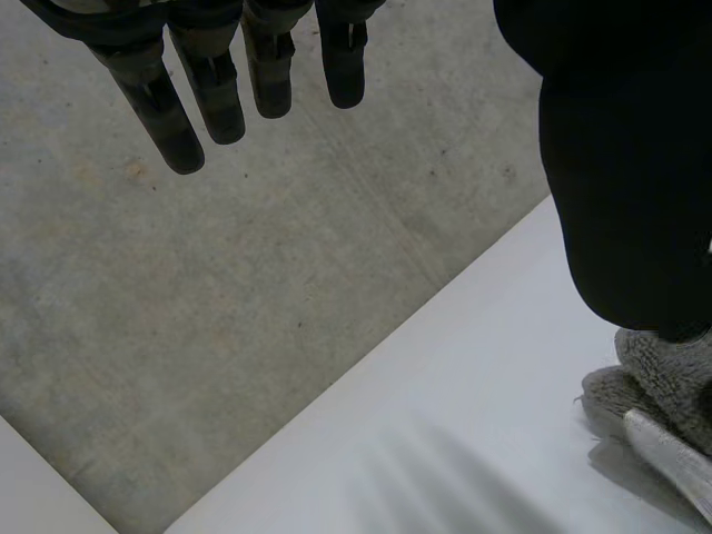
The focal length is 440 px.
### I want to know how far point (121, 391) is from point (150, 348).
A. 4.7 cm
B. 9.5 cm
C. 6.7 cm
C

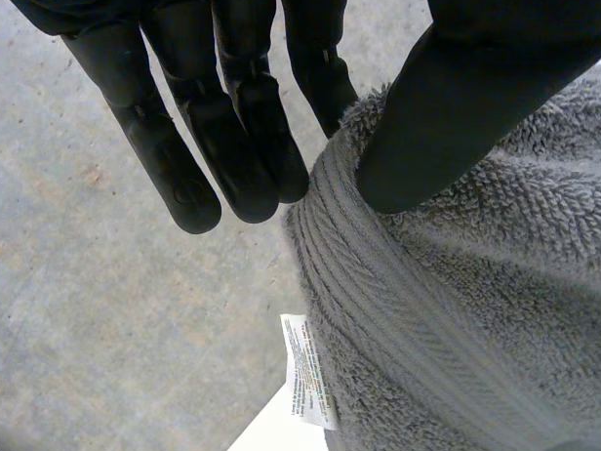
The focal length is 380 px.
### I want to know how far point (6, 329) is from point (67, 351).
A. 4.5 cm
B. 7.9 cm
B

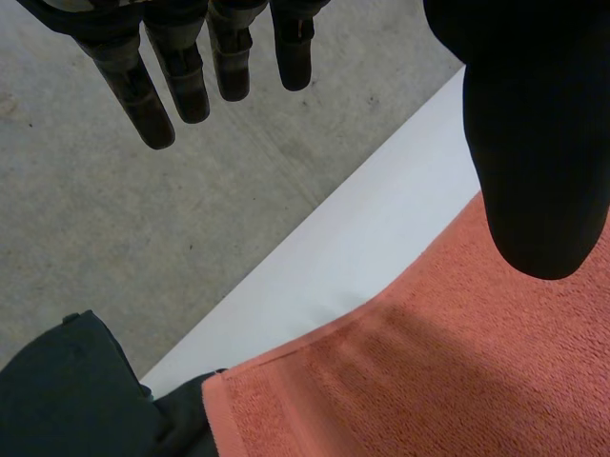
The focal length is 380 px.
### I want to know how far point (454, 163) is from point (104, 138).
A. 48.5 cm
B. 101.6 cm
A

